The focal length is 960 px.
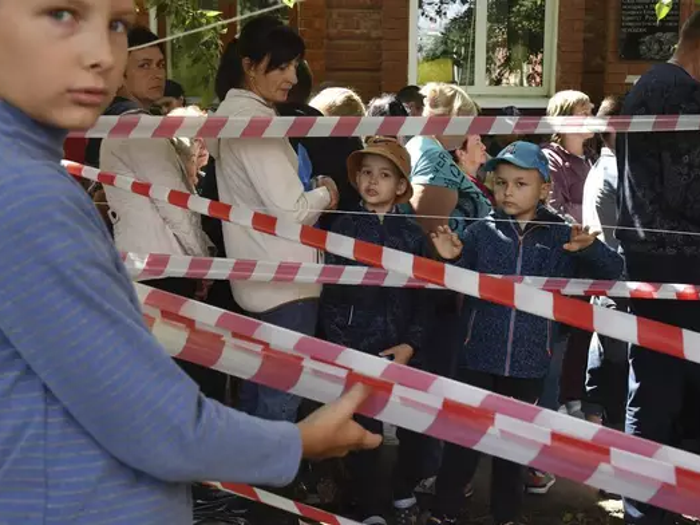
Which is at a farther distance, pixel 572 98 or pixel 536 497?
pixel 572 98

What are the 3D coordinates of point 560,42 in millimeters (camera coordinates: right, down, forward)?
(1870, -1959, 8491)

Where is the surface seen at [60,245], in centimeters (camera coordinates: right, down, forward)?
(-30, -2, 98)

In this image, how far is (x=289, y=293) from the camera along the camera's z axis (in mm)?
3534

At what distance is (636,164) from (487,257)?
0.63 metres

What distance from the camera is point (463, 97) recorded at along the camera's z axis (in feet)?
15.5

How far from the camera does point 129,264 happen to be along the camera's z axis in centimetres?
335

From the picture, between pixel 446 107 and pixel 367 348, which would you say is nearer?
pixel 367 348

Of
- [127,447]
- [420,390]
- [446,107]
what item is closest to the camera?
[127,447]

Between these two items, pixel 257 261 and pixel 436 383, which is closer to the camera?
pixel 436 383

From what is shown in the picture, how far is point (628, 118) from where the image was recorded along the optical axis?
3171 mm

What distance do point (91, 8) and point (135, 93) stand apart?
10.9 ft

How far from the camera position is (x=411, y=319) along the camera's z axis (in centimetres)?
364

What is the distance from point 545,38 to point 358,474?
613 centimetres

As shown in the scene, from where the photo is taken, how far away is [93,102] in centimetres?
108

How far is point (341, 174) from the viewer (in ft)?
12.9

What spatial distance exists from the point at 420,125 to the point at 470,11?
19.1 ft

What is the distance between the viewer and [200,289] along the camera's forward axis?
4.03m

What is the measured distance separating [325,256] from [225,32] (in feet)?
15.7

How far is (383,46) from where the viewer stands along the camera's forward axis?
27.5 feet

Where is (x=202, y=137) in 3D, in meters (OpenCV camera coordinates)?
(-0.51, -0.44, 3.32)

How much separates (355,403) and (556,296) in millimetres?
811

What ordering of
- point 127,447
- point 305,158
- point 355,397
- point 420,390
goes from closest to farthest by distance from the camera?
point 127,447 → point 355,397 → point 420,390 → point 305,158
